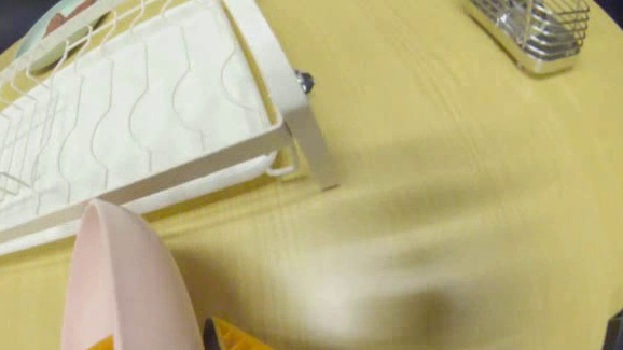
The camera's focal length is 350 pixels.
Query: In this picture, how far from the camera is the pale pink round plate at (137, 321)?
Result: ~79 mm
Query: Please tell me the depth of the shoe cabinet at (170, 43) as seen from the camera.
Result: Shoe cabinet not found
